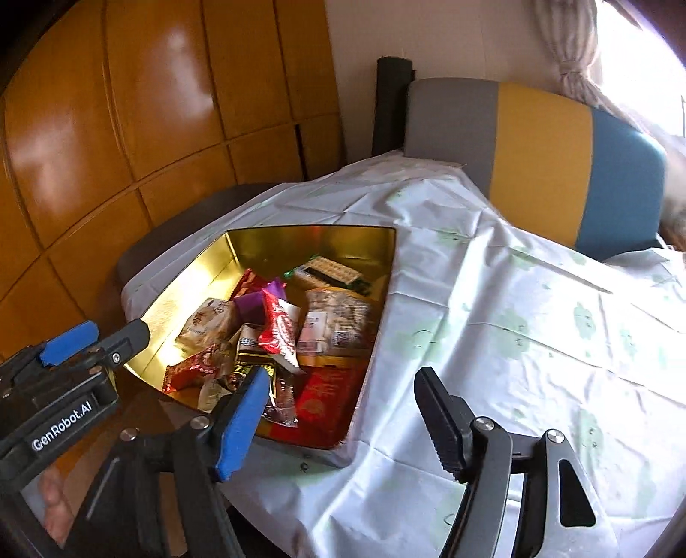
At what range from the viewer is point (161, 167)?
0.644 m

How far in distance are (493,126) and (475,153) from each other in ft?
0.438

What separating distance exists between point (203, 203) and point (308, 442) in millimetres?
855

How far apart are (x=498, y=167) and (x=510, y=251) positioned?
641mm

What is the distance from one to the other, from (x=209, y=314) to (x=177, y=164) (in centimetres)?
75.1

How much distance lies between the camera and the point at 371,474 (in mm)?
165

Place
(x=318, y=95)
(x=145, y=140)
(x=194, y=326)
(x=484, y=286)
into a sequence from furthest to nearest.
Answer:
(x=318, y=95)
(x=145, y=140)
(x=484, y=286)
(x=194, y=326)

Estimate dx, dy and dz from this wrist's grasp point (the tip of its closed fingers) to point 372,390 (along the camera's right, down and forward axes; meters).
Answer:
(0.026, 0.041, 0.086)

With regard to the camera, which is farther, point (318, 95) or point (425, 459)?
point (318, 95)

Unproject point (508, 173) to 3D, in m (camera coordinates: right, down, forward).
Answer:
(0.595, -0.451, 0.718)

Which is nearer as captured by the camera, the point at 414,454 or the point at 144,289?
the point at 414,454

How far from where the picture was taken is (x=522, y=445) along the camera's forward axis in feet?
0.201

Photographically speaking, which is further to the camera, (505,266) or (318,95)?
(318,95)

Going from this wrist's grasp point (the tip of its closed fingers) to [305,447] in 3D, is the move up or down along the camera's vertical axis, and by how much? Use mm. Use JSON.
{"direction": "down", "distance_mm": 51}

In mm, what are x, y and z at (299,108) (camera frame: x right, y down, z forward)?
(-198, -917, 1008)

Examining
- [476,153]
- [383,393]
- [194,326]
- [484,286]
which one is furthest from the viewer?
[476,153]

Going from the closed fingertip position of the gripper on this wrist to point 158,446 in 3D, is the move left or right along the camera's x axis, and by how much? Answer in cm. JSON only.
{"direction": "left", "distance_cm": 5.9}

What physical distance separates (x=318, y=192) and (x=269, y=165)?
0.606 meters

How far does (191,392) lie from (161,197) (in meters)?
0.780

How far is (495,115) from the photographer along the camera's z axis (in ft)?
2.109

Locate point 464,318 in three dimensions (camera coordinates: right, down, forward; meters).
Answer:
(0.135, 0.020, 0.267)

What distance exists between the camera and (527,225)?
2.480 ft

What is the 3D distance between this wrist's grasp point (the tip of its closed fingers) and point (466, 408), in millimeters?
66

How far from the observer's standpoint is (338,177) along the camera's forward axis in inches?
27.61

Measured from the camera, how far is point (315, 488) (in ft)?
0.519

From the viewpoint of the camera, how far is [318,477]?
164mm

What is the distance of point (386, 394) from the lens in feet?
0.696
